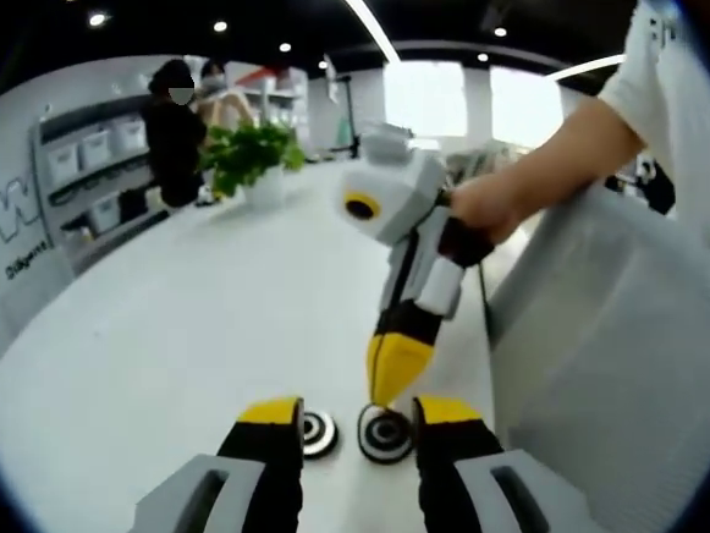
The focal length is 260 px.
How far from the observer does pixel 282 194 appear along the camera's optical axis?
0.817 meters

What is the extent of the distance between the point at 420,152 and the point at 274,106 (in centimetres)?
399.7

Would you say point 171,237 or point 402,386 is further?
point 171,237

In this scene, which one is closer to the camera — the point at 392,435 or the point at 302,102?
the point at 392,435

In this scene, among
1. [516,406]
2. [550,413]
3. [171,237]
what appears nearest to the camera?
[550,413]

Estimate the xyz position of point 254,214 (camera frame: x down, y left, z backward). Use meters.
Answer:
(-0.163, 0.309, -0.754)

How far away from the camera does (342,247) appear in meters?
0.476

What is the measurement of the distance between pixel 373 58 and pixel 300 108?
1.856 m

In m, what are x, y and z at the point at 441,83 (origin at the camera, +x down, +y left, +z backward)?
(-3.442, -1.624, -3.808)

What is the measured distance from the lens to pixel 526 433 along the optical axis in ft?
0.488

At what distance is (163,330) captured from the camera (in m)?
0.296

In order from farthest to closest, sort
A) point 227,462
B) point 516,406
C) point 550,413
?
point 516,406
point 550,413
point 227,462

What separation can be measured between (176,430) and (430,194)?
29.8cm

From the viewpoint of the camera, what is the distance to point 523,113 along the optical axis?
3.480 meters

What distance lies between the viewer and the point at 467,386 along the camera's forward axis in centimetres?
20.1

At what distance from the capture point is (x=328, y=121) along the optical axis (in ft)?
14.612

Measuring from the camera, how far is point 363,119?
453.1 centimetres

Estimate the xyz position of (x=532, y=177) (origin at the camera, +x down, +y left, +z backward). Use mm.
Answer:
(-79, -155, -181)

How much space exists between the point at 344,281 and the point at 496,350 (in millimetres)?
225

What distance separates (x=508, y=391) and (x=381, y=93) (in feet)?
17.405

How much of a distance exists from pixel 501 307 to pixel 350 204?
218 millimetres

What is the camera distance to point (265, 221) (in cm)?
67.0

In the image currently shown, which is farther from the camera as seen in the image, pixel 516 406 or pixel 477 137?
pixel 477 137
